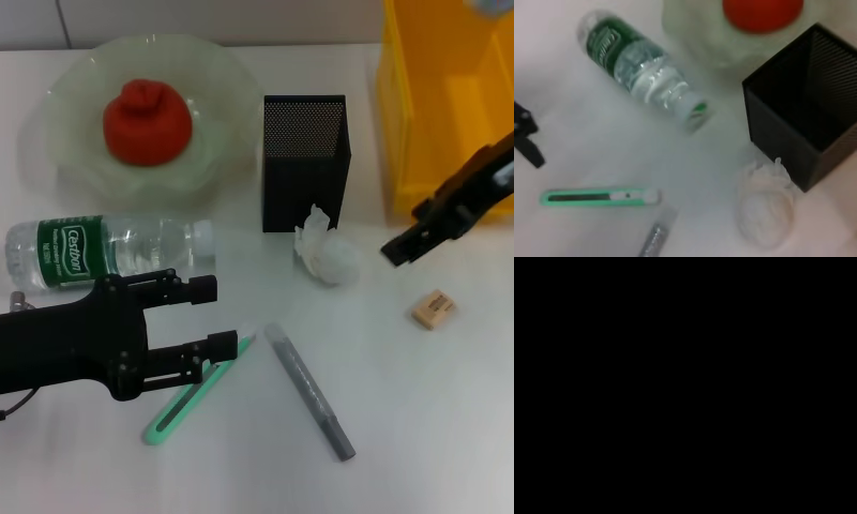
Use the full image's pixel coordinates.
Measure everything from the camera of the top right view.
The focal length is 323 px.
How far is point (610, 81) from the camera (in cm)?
39.5
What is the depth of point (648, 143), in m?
0.345
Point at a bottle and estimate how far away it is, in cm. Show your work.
Location: (640, 75)
Opposite edges: (626, 89), (662, 49)
Apparent size = √((662 - 626)² + (89 - 49)²) = 54 px
Physical size ≈ 5.8 cm
Depth = focal length · physical size / apparent size = 323 · 5.8 / 54 = 34.7 cm
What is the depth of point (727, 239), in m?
0.286
